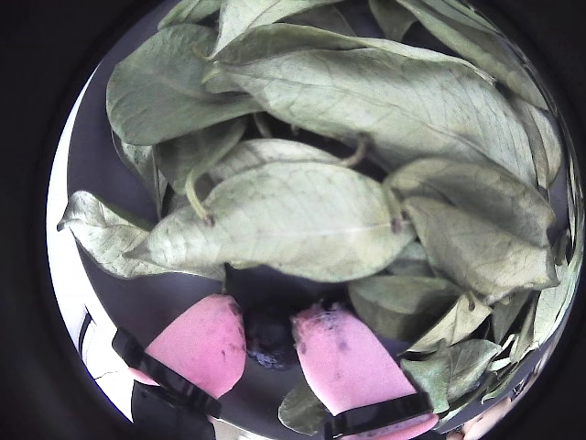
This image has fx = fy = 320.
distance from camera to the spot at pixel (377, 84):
8.2 cm
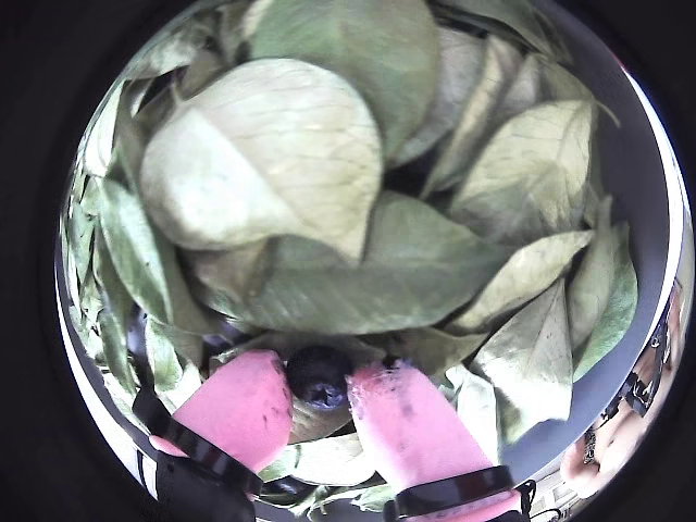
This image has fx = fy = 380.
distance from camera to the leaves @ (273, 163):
9.4 cm
